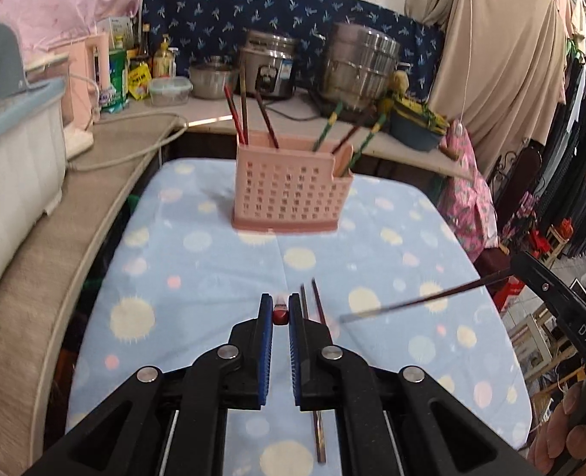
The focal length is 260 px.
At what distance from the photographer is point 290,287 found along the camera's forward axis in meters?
0.362

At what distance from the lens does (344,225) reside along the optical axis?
1.601 feet

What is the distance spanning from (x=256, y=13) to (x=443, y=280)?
119.4 centimetres

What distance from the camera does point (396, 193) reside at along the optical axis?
630mm

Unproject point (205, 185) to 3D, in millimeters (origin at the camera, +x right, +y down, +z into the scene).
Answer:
(-171, -103, 492)

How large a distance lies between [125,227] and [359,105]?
84.0cm

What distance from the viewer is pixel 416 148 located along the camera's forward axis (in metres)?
0.867

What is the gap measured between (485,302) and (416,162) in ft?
1.753

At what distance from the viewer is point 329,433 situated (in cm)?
22.7

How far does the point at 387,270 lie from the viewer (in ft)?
1.386

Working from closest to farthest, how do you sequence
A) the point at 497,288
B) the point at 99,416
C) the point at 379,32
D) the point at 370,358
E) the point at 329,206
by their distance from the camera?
the point at 99,416
the point at 370,358
the point at 329,206
the point at 379,32
the point at 497,288

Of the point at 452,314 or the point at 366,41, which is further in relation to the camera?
the point at 366,41

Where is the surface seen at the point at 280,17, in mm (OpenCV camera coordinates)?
(-40, -952, 843)

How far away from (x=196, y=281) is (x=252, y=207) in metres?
0.142

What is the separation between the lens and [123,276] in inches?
12.16

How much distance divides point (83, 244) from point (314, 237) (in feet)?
1.162

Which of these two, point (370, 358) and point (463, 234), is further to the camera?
point (463, 234)

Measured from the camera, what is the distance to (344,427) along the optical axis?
0.048 metres

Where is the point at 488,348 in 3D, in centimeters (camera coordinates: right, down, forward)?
(33.8, 19.1, 32.9)

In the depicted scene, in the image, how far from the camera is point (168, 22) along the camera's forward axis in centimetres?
78.5

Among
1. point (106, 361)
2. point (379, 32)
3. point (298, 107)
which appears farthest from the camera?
point (298, 107)

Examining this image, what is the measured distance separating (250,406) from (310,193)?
14.17 inches

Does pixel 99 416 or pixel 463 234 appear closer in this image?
pixel 99 416
